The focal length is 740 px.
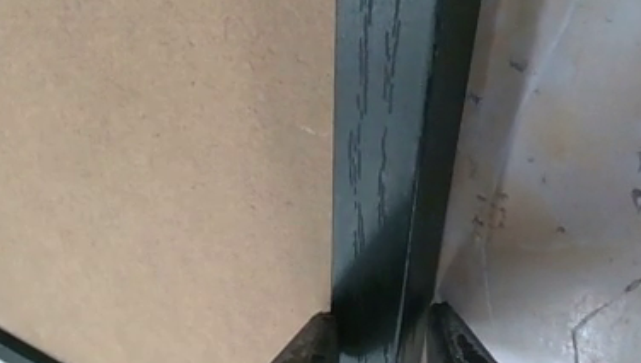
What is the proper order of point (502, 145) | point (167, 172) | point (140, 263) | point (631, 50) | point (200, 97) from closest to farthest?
1. point (631, 50)
2. point (502, 145)
3. point (200, 97)
4. point (167, 172)
5. point (140, 263)

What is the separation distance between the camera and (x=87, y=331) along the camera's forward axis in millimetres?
235

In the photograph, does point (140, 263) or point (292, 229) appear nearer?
point (292, 229)

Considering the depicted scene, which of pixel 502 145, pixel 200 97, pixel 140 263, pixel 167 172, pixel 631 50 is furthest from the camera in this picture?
pixel 140 263

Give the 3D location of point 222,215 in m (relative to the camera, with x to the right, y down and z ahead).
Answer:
(-0.020, 0.007, 0.158)

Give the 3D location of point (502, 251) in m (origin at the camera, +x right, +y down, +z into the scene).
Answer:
(0.032, 0.012, 0.128)

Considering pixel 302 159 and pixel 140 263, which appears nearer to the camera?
pixel 302 159

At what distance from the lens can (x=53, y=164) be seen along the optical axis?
183 mm

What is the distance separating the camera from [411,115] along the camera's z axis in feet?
0.34

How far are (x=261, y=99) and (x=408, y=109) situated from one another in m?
0.04

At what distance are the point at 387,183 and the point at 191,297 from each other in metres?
0.09

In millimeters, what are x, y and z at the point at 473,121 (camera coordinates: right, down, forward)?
(24, -9, 115)

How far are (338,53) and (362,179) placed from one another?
22 mm

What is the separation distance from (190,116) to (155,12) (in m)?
0.02

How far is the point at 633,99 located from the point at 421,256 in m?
0.05

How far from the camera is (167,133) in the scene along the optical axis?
5.95 inches

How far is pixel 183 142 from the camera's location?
0.15m

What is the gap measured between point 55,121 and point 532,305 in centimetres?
11.1

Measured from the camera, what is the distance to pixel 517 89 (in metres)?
0.11

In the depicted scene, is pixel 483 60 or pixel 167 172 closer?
pixel 483 60

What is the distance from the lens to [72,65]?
0.15m

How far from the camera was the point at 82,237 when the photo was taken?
19.9 cm

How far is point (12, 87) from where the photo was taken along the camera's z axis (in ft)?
0.57
